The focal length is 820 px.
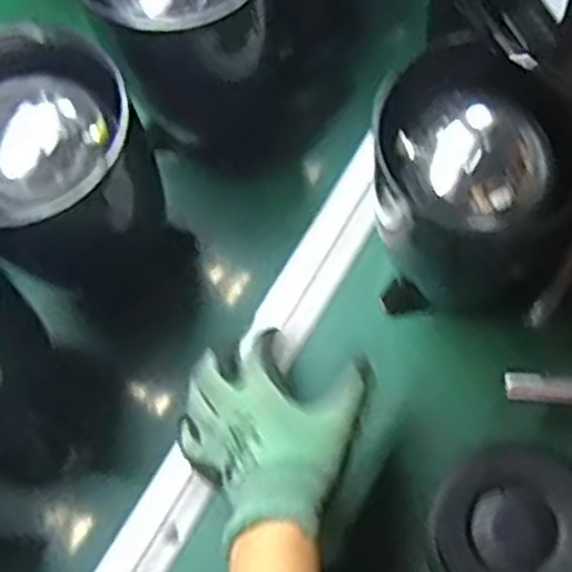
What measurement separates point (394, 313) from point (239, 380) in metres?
0.147

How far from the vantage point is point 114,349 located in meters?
0.668

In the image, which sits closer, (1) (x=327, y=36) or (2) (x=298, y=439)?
(2) (x=298, y=439)

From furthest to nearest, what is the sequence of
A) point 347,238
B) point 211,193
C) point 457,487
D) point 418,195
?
point 211,193, point 347,238, point 457,487, point 418,195

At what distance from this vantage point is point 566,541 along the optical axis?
52.7 cm

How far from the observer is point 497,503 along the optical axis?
0.545 meters

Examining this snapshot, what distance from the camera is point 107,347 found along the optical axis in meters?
0.660

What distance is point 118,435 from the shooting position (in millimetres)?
631

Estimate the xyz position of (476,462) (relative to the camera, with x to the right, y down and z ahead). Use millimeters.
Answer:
(133, 123, 555)

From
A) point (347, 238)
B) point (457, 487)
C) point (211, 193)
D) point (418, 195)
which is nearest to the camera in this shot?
point (418, 195)

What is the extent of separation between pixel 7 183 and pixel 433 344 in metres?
0.314

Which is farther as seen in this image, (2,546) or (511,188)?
(2,546)

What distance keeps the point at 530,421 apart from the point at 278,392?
0.665 ft

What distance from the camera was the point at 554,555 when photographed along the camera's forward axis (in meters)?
0.527

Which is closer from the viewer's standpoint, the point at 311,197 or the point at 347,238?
the point at 347,238

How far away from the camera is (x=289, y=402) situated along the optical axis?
0.515 meters

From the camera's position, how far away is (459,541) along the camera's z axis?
0.536 m

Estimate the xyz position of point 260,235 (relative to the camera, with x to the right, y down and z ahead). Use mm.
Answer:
(-21, -44, 745)

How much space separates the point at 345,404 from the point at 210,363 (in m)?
0.101

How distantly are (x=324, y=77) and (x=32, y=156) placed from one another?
27.4cm

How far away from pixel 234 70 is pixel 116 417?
0.885 feet

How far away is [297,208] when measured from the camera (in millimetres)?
734

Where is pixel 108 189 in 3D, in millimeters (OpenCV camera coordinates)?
(-111, -60, 547)
